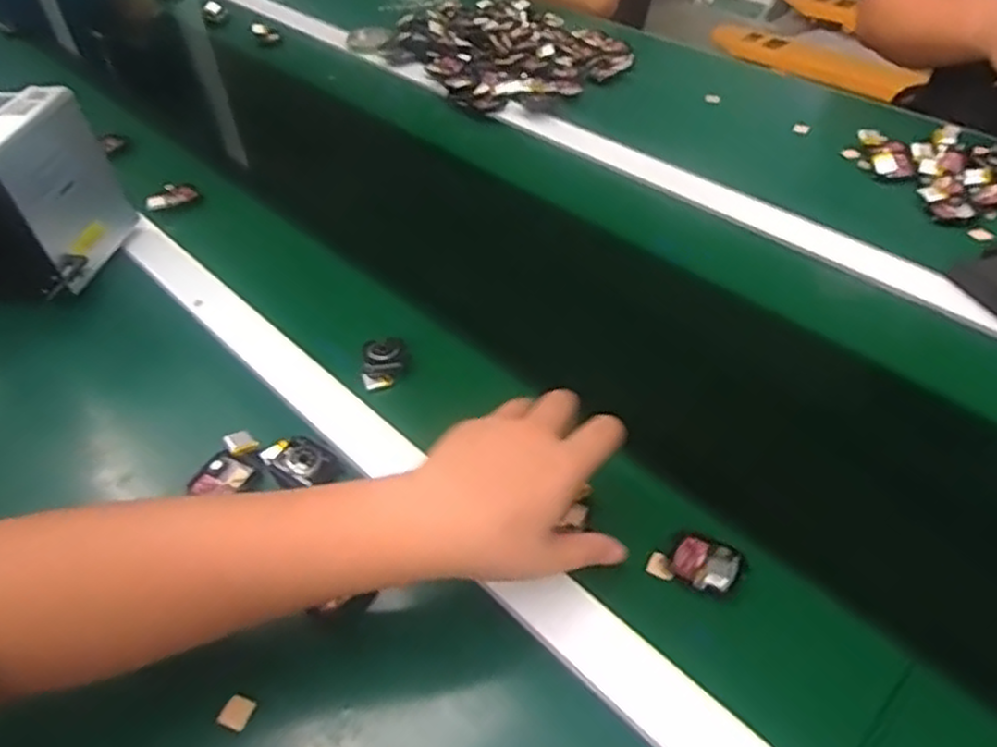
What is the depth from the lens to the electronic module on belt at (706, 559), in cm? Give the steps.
Edge pixels: (670, 550), (738, 577)
Actual size parallel to the image plane ≈ 4.5 cm
Size in pixels = √((738 - 670)² + (577 - 550)²) = 73 px
Focal length ≈ 730 px
Distance = focal length · actual size / size in pixels = 730 · 4.5 / 73 = 45.0 cm
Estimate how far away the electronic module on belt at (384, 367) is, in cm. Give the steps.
Edge pixels: (384, 338), (384, 389)
Actual size parallel to the image plane ≈ 4.1 cm
Size in pixels = 389 - 338 = 51 px
Distance = focal length · actual size / size in pixels = 730 · 4.1 / 51 = 58.7 cm
